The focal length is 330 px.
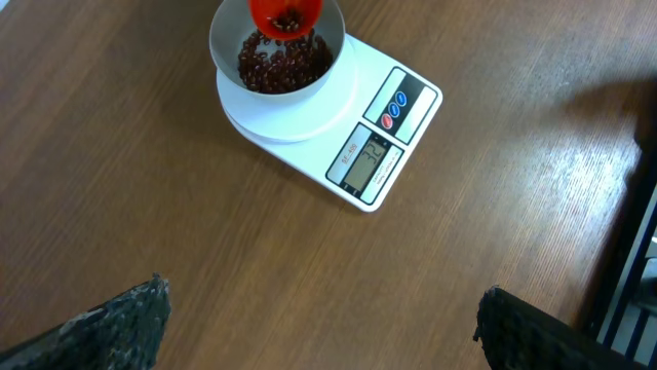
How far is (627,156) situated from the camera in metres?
0.348

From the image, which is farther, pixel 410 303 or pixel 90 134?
pixel 90 134

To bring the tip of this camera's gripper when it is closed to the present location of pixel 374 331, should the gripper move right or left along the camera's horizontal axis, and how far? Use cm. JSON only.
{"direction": "right", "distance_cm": 4.5}

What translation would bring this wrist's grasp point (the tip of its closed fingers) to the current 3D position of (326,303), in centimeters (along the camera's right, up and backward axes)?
(-0.1, -8.3, -23.4)

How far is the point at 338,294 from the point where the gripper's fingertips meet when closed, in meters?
0.247

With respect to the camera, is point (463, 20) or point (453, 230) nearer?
point (453, 230)

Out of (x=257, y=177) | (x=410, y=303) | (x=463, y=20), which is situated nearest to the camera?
(x=410, y=303)

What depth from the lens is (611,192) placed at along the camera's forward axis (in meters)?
0.342

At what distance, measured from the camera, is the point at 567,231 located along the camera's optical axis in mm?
335

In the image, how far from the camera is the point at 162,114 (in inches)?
14.77

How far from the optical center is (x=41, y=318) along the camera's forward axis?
337mm

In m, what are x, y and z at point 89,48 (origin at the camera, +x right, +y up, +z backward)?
(-0.287, 0.164, -0.396)

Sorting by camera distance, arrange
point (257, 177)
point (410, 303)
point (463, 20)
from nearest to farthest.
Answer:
1. point (410, 303)
2. point (257, 177)
3. point (463, 20)

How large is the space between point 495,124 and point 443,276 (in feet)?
0.564

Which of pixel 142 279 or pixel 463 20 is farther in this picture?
pixel 463 20

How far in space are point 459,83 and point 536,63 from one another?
0.300ft

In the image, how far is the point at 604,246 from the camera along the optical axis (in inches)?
13.07

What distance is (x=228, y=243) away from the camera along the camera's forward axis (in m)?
0.344

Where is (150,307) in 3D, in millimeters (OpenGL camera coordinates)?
(-46, -32, -85)

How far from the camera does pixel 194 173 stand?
1.183 ft

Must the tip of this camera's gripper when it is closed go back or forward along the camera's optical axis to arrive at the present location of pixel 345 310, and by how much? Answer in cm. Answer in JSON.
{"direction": "forward", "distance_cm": 23.2}

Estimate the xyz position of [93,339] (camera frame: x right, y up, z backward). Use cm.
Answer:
(-4.7, -3.1, -6.6)

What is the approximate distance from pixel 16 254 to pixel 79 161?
114mm

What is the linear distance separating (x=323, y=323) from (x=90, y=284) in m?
0.244

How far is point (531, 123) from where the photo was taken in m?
0.358

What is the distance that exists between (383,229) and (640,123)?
301mm

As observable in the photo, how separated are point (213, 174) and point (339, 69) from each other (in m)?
0.173
